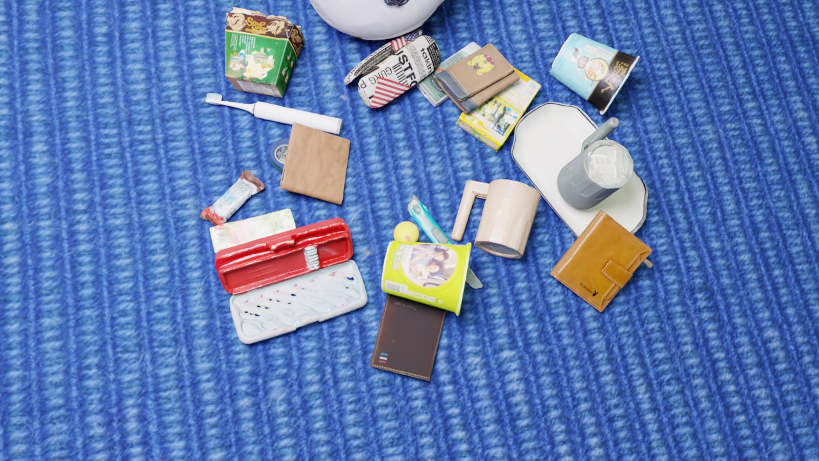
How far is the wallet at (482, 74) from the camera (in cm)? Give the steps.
Endpoints: (448, 96), (505, 58)
Real size ≈ 11.4 cm
Apparent size = √((505 − 448)² + (96 − 58)²) = 69 px
Focal length ≈ 590 px
Distance = focal length × real size ÷ apparent size = 590 × 11.4 ÷ 69 = 97.5 cm
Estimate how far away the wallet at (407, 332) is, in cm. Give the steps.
Endpoints: (417, 302), (399, 374)
Real size ≈ 11.4 cm
Apparent size = √((417 − 399)² + (374 − 302)²) = 74 px
Distance = focal length × real size ÷ apparent size = 590 × 11.4 ÷ 74 = 90.9 cm
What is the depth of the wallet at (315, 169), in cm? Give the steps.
Endpoints: (322, 131), (308, 196)
Real size ≈ 10.6 cm
Apparent size = √((322 − 308)² + (196 − 131)²) = 66 px
Distance = focal length × real size ÷ apparent size = 590 × 10.6 ÷ 66 = 94.8 cm
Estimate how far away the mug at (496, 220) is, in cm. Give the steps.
Endpoints: (510, 179), (488, 253)
Real size ≈ 12.2 cm
Apparent size = √((510 − 488)² + (253 − 179)²) = 77 px
Distance = focal length × real size ÷ apparent size = 590 × 12.2 ÷ 77 = 93.5 cm
